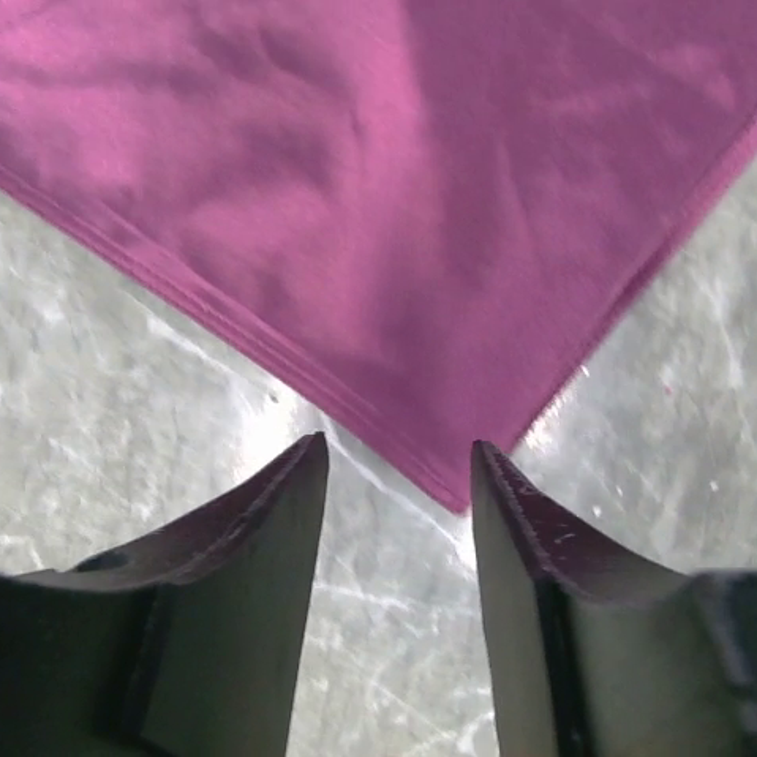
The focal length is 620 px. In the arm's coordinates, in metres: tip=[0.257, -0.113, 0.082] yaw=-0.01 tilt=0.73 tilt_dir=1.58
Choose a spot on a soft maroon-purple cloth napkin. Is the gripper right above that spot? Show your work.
Soft maroon-purple cloth napkin: at (413, 199)
Spot straight below the gripper: (410, 400)
Error right in the picture ≈ 0.000 m
Error up in the picture ≈ 0.069 m
Picture right, in the arm's axes = (cos(yaw), sin(yaw)) = (cos(-0.01), sin(-0.01)) = (1.000, -0.010)
Picture up, in the arm's axes = (-sin(yaw), cos(yaw)) = (0.010, 1.000)
Move = error right × picture right + error up × picture up = 0.000 × (1.000, -0.010) + 0.069 × (0.010, 1.000) = (0.001, 0.069) m
Goal = tip + move = (0.257, -0.113) + (0.001, 0.069) = (0.258, -0.044) m
Length of the move = √(0.001² + 0.069²) = 0.069 m
Lined up (within 0.02 m)? 0.069 ≥ 0.02, so no
